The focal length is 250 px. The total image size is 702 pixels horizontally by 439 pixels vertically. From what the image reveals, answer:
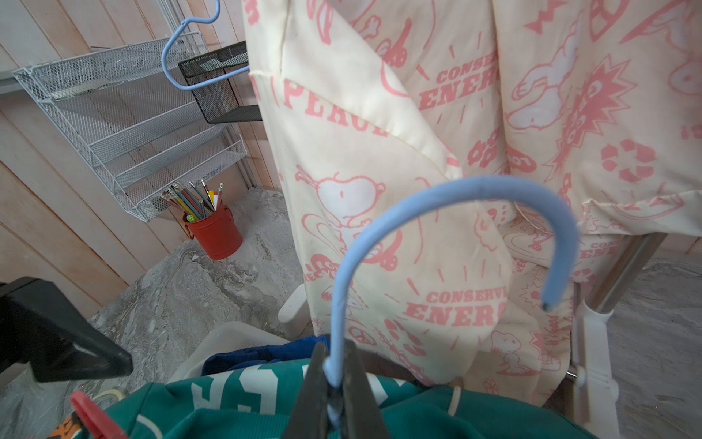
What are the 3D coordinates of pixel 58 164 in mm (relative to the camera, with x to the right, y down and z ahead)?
(-598, -103, 526)

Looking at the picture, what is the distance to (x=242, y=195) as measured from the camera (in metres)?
0.873

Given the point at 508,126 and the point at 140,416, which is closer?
the point at 508,126

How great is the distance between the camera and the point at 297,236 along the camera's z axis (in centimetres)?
15.8

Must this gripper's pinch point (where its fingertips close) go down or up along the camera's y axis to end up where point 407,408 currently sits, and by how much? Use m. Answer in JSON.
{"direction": "down", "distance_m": 0.060}

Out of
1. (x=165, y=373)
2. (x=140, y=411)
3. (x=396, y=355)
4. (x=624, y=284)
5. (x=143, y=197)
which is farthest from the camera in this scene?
(x=143, y=197)

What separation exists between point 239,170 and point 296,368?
76.5 centimetres

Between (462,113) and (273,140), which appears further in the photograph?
(462,113)

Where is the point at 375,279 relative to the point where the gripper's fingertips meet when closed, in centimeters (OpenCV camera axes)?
(1.9, -2.1, 2.8)

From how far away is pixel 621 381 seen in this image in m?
0.285

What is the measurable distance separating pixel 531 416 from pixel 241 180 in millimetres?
888

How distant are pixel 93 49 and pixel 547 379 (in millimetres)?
963

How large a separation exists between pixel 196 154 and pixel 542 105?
0.758 metres

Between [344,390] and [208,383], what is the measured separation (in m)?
0.212

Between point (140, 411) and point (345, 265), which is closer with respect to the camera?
point (345, 265)

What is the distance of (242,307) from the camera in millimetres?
495

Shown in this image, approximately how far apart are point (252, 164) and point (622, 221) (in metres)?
0.860

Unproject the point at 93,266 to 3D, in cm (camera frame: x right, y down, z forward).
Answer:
(-59.6, 11.6, 60.0)

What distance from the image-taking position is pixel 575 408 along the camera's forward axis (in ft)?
0.838

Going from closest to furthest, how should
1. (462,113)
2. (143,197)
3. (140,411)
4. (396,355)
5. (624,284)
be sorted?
(462,113)
(396,355)
(140,411)
(624,284)
(143,197)

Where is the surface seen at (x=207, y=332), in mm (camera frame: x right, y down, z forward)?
(-246, 207, 469)

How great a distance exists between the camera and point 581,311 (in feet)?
1.014

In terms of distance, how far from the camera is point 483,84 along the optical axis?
143mm

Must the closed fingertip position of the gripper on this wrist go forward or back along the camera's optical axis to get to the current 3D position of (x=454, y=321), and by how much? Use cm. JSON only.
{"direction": "forward", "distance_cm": 2.9}

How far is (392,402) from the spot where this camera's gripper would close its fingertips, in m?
0.111

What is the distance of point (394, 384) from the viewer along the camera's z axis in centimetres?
17.8

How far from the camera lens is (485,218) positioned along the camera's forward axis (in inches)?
5.08
